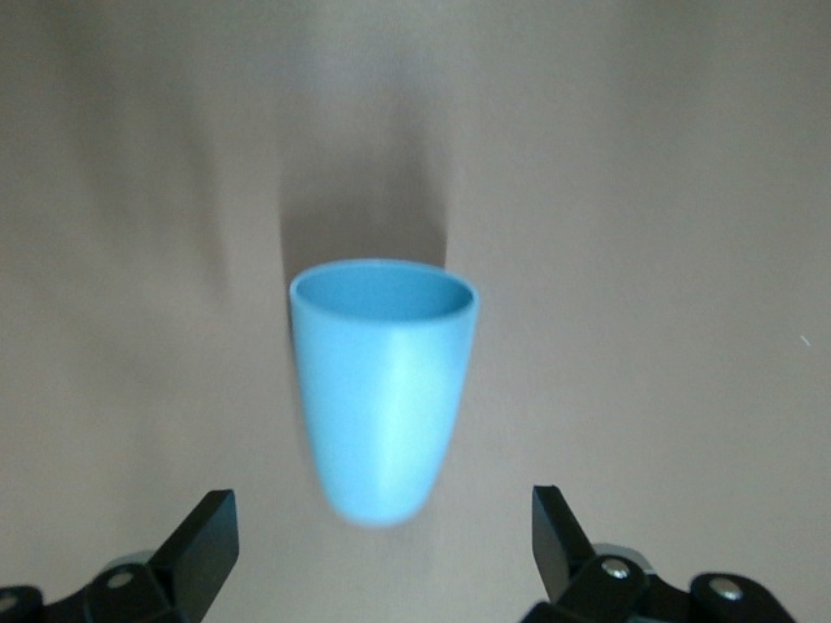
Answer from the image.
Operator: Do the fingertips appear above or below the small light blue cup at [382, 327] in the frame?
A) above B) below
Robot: B) below
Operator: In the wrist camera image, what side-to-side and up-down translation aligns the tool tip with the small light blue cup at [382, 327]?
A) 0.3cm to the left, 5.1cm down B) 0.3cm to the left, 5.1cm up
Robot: B) 0.3cm to the left, 5.1cm up
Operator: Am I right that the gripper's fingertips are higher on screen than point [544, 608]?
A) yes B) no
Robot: A) yes
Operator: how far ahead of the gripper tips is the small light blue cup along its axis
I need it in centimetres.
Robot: 3.3cm
